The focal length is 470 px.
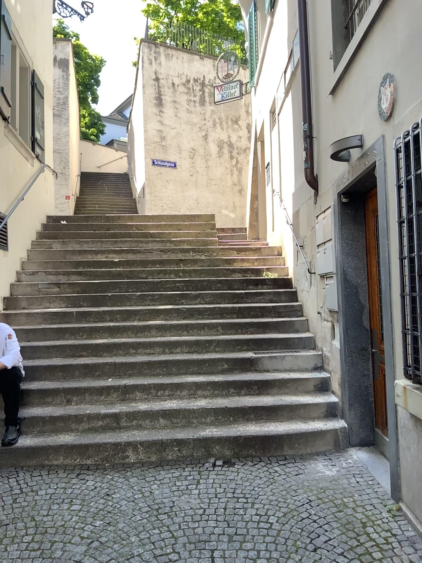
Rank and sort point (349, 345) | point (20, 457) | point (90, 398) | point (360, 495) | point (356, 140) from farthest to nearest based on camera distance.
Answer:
point (90, 398) → point (349, 345) → point (20, 457) → point (356, 140) → point (360, 495)

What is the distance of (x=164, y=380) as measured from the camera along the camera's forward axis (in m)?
4.56

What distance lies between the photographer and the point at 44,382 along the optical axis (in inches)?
175

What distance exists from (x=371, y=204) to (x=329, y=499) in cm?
210

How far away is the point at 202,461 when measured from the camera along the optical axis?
371cm

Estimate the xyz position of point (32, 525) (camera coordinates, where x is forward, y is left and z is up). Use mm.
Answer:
(2842, 1084, -1488)

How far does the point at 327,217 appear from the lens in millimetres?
4430

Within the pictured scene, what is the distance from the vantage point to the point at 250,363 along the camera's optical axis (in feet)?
15.8

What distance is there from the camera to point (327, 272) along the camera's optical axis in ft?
14.9

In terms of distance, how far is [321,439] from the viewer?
3.92 meters

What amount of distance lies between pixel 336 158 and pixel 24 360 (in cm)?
354

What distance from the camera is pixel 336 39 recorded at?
3.99 metres

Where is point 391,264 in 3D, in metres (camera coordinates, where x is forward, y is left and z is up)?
(2.83, -1.08, 0.10)

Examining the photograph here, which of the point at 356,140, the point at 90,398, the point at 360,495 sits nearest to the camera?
the point at 360,495

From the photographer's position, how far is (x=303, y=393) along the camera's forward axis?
4344mm

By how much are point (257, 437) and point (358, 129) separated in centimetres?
252

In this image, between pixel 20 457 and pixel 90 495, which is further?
pixel 20 457

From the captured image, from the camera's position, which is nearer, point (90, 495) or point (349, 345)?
point (90, 495)

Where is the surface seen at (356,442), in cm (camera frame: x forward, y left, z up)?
(396, -122, -137)

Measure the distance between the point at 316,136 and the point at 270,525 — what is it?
11.7 feet

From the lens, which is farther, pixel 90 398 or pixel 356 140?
pixel 90 398

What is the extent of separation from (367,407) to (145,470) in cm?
190

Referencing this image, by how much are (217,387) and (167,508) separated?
160cm
